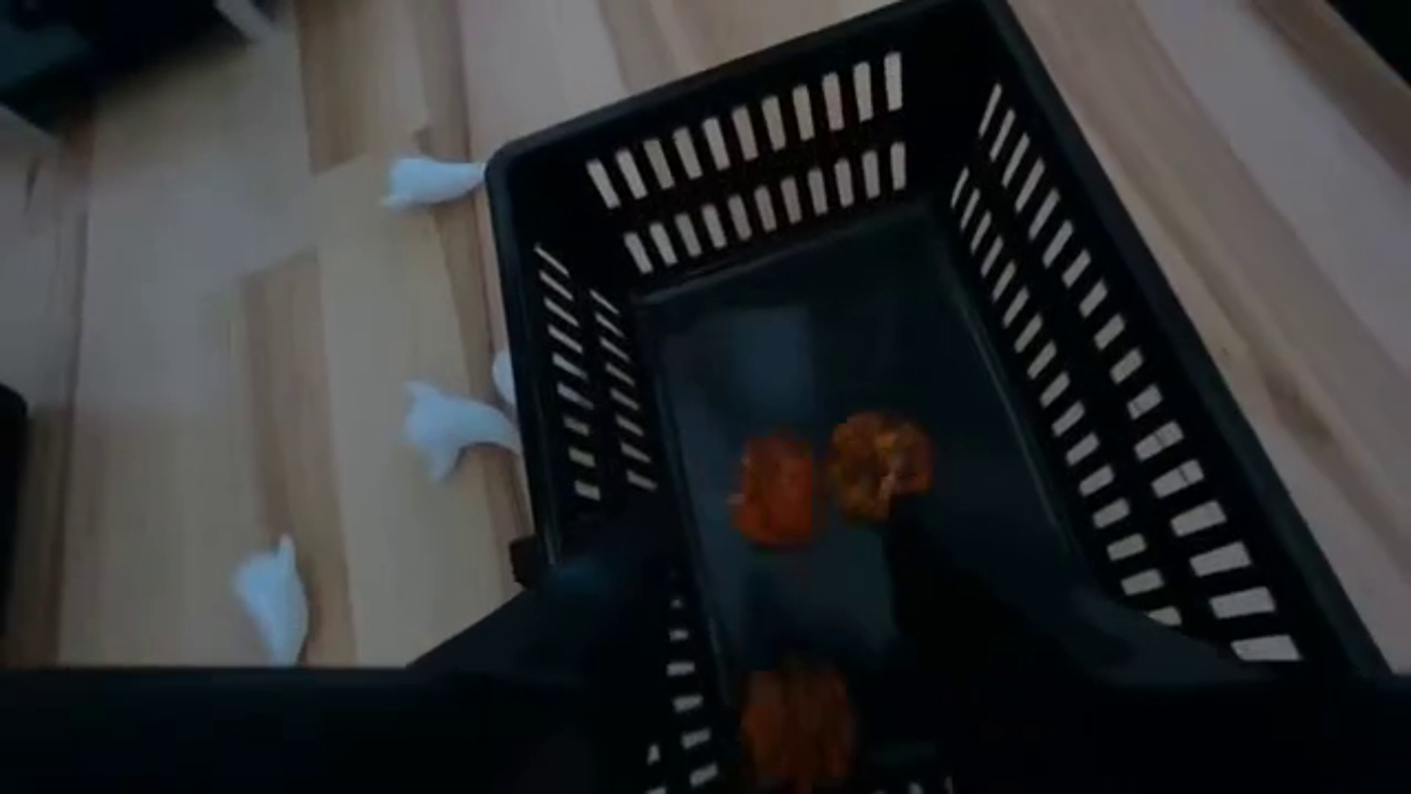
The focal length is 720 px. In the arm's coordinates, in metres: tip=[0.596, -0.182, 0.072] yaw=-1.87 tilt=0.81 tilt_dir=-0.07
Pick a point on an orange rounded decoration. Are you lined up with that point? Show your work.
Orange rounded decoration: at (878, 451)
Going straight down, the gripper lands at: (816, 589)
Offset right in the picture ≈ 0.016 m
Offset up in the picture ≈ 0.028 m
Picture right, in the arm's axes = (cos(yaw), sin(yaw)) = (cos(-1.87), sin(-1.87)) = (-0.295, -0.956)
Picture up, in the arm's axes = (-sin(yaw), cos(yaw)) = (0.956, -0.295)
Move = offset right × picture right + offset up × picture up = 0.016 × (-0.295, -0.956) + 0.028 × (0.956, -0.295) = (0.022, -0.024) m
Target = tip + move = (0.596, -0.182) + (0.022, -0.024) = (0.618, -0.206) m
Distance to move = √(0.022² + (-0.024)²) = 0.033 m
Lined up (within 0.02 m)? 0.033 ≥ 0.02, so no
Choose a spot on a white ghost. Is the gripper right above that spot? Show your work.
White ghost: at (453, 422)
Going straight down, the gripper lands at: (816, 589)
Offset right in the picture ≈ -0.094 m
Offset up in the picture ≈ 0.046 m
Picture right, in the arm's axes = (cos(yaw), sin(yaw)) = (cos(-1.87), sin(-1.87)) = (-0.295, -0.956)
Picture up, in the arm's axes = (-sin(yaw), cos(yaw)) = (0.956, -0.295)
Move = offset right × picture right + offset up × picture up = -0.094 × (-0.295, -0.956) + 0.046 × (0.956, -0.295) = (0.072, 0.076) m
Target = tip + move = (0.596, -0.182) + (0.072, 0.076) = (0.668, -0.106) m
Distance to move = √(0.072² + 0.076²) = 0.105 m
Lined up (within 0.02 m)? 0.105 ≥ 0.02, so no
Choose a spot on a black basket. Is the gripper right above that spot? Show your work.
Black basket: at (821, 239)
Going straight down, the gripper lands at: (816, 589)
Offset right in the picture ≈ 0.007 m
Offset up in the picture ≈ 0.092 m
Picture right, in the arm's axes = (cos(yaw), sin(yaw)) = (cos(-1.87), sin(-1.87)) = (-0.295, -0.956)
Picture up, in the arm's axes = (-sin(yaw), cos(yaw)) = (0.956, -0.295)
Move = offset right × picture right + offset up × picture up = 0.007 × (-0.295, -0.956) + 0.092 × (0.956, -0.295) = (0.086, -0.034) m
Target = tip + move = (0.596, -0.182) + (0.086, -0.034) = (0.682, -0.216) m
Distance to move = √(0.086² + (-0.034)²) = 0.092 m
Lined up (within 0.02 m)? 0.092 ≥ 0.02, so no
